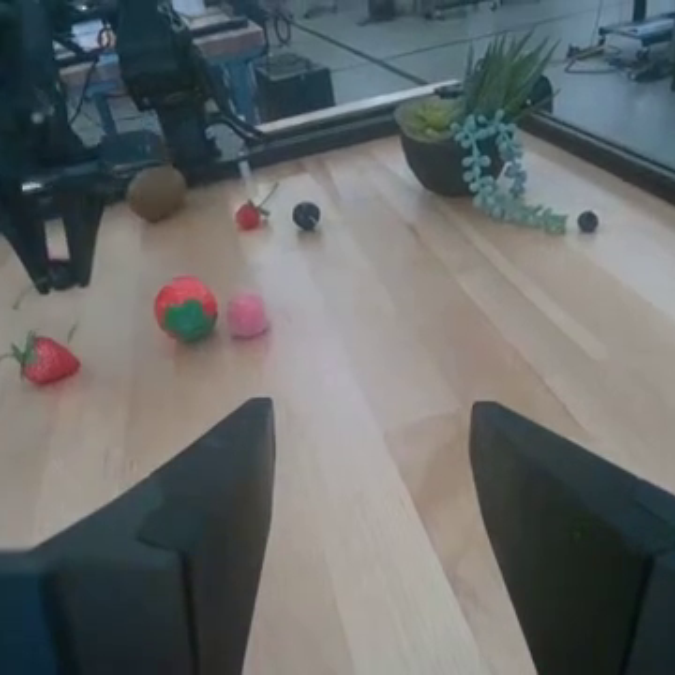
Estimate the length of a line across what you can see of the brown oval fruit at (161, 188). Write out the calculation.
True size ≈ 6.1 cm
Edge pixels: (136, 213), (179, 171)
Size in the image = √((179 − 136)² + (213 − 171)²) = 60 px
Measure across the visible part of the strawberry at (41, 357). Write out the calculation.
True size ≈ 3.1 cm
Edge pixels: (27, 380), (53, 341)
Size in the image = √((53 − 27)² + (380 − 341)²) = 47 px
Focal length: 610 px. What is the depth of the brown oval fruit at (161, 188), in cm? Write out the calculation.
Distance from the camera = focal length × true size ÷ size in the image = 610 × 6.1 ÷ 60 = 62.0 cm
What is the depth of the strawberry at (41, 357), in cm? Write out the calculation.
Distance from the camera = focal length × true size ÷ size in the image = 610 × 3.1 ÷ 47 = 40.2 cm
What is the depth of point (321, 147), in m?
0.711
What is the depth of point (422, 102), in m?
0.540
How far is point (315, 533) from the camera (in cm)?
26.9
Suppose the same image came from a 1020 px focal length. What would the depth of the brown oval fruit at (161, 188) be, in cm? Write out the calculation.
Distance from the camera = focal length × true size ÷ size in the image = 1020 × 6.1 ÷ 60 = 103.7 cm
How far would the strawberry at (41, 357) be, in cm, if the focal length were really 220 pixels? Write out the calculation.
Distance from the camera = focal length × true size ÷ size in the image = 220 × 3.1 ÷ 47 = 14.5 cm
